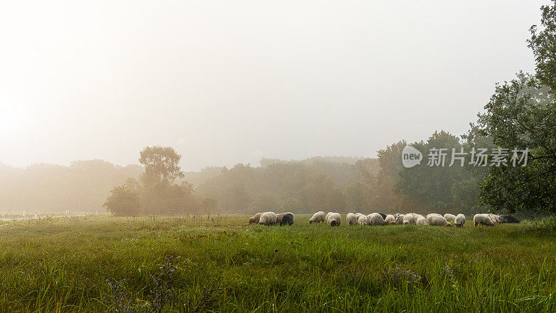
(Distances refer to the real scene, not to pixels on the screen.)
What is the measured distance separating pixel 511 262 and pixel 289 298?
613 cm

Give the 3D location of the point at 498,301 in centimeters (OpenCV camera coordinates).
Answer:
(292, 192, 339)

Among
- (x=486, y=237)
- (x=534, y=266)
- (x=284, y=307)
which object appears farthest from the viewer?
(x=486, y=237)

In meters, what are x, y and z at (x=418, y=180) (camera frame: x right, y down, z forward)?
(25.46, 4.34, 46.28)

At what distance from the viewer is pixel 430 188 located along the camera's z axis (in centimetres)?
4522

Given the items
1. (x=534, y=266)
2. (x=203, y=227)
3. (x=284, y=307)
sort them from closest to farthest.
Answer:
(x=284, y=307), (x=534, y=266), (x=203, y=227)

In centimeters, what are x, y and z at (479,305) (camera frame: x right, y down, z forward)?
(250, 185, 317)

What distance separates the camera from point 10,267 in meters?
5.96

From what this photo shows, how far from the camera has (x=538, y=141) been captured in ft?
42.0

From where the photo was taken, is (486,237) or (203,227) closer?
(486,237)

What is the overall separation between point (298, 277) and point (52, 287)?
4.31 meters

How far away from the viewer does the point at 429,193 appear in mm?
45156

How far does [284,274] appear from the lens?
5.48m

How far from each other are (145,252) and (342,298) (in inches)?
194

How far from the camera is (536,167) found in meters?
13.0

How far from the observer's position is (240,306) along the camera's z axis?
3668 mm

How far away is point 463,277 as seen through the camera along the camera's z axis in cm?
504

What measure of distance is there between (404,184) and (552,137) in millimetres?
35345

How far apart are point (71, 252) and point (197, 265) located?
15.5 feet

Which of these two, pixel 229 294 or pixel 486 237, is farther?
pixel 486 237

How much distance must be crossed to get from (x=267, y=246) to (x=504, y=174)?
13.7 m

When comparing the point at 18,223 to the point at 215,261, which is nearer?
the point at 215,261

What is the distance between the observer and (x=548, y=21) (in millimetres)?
14875
